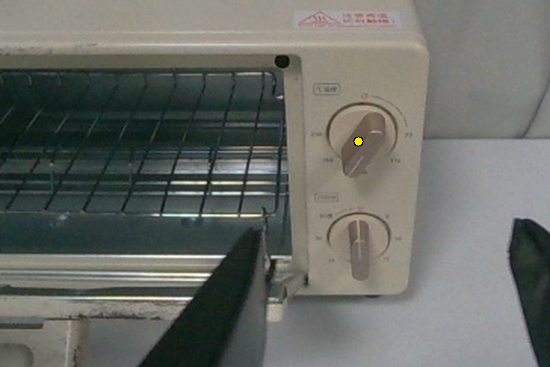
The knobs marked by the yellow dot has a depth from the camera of 0.308m.
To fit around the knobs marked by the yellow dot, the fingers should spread 0.034m.
